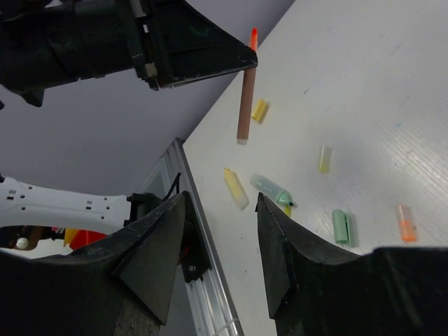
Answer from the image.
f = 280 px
The lateral shift required before the jaws line up with the orange pen located at (249, 73) is 2.2 cm right.
Counting only the direction the gripper points, the orange pen located at (249, 73) is ahead of the jaw tips by 13.9 cm.
